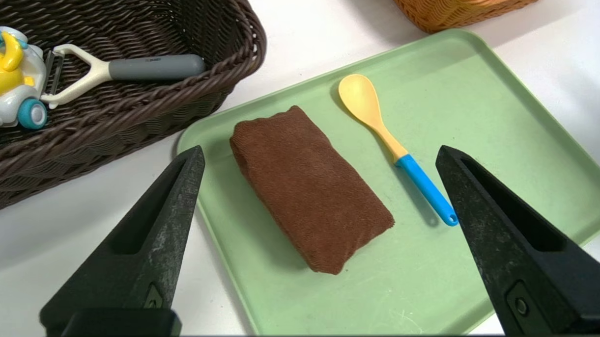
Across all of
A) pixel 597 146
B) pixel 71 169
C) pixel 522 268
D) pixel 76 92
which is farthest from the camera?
pixel 597 146

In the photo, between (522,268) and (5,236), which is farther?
(5,236)

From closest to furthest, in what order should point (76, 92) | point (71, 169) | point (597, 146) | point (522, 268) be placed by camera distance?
point (522, 268) → point (71, 169) → point (76, 92) → point (597, 146)

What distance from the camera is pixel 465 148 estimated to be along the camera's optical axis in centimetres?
34.2

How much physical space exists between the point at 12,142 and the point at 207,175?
0.166 metres

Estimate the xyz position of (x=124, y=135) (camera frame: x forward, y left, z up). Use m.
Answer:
(0.230, 0.131, 0.025)

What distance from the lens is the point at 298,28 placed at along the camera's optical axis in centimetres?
37.8

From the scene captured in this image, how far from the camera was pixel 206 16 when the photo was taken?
0.280m

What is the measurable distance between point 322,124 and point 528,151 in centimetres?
23.1

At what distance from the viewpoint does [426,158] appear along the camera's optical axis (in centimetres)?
33.0

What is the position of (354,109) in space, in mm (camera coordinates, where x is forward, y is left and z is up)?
(336, -57, 63)

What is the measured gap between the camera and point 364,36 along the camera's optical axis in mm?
388

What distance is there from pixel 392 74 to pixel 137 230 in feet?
1.129

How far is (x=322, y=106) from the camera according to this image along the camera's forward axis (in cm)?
33.4

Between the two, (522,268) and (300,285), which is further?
(300,285)

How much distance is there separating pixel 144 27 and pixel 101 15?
3.9 cm

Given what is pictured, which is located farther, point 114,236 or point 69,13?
point 69,13

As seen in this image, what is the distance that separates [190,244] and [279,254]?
0.075 meters

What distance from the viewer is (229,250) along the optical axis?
0.266m

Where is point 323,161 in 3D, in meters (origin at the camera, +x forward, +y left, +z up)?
(0.250, -0.018, 0.006)

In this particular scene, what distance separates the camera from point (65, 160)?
8.59 inches

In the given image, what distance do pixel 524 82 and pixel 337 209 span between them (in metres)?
0.329

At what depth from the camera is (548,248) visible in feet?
0.256
